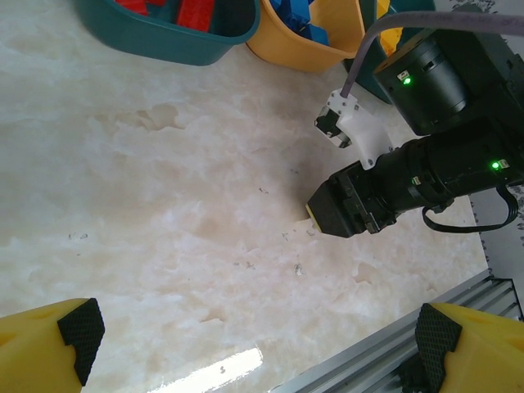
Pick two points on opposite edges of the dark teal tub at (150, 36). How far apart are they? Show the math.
Real size ≈ 14.3 cm
Opposite edges: (92, 32), (254, 32)
Size in pixels = 254 − 92 = 162 px
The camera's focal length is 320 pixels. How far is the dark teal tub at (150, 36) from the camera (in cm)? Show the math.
Depth = focal length × real size / size in pixels = 320 × 14.3 / 162 = 28.2 cm
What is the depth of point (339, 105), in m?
0.31
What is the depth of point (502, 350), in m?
0.06
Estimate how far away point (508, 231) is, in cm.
64.3
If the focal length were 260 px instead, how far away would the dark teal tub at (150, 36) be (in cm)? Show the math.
Depth = focal length × real size / size in pixels = 260 × 14.3 / 162 = 23.0 cm
